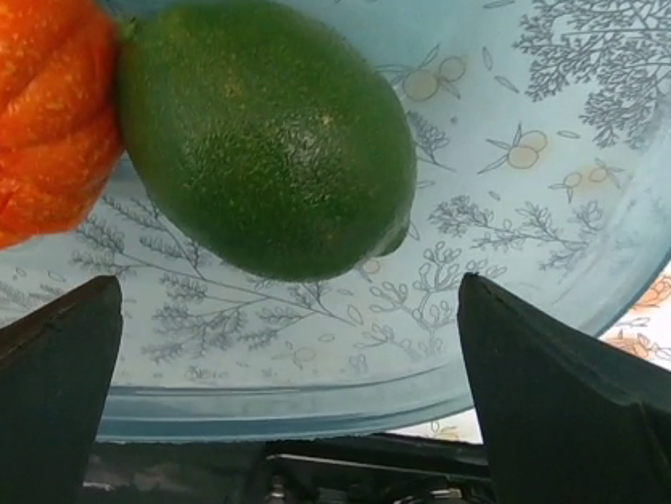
Range to the point at column 591, row 464 in cm?
Answer: 8.6 cm.
please estimate depth for the point at column 428, row 435
Give it in cm.
Answer: 32.3 cm.
If I drew a straight line from the point at column 591, row 464 to the point at column 493, row 361, how long would it be in cm?
Answer: 4.1 cm.
I'd like the distance from the camera to the point at column 493, row 361. Give it in cm.
Answer: 12.6 cm.
